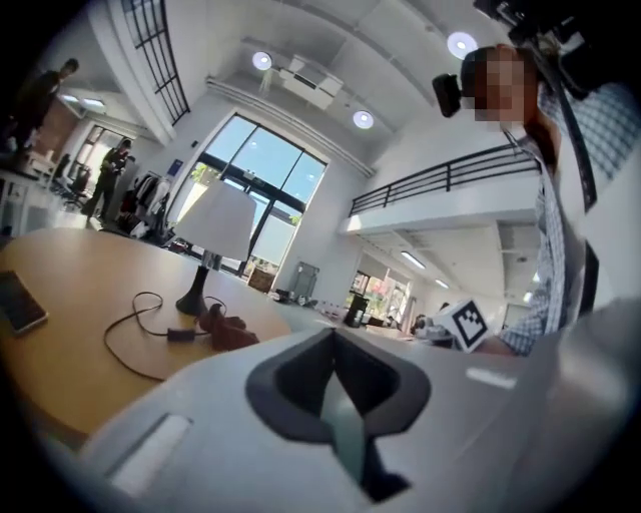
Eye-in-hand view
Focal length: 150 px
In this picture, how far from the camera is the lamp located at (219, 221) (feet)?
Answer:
0.9 feet
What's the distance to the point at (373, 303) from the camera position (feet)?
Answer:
17.3 feet
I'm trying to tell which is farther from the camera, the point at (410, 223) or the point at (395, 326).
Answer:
The point at (395, 326)
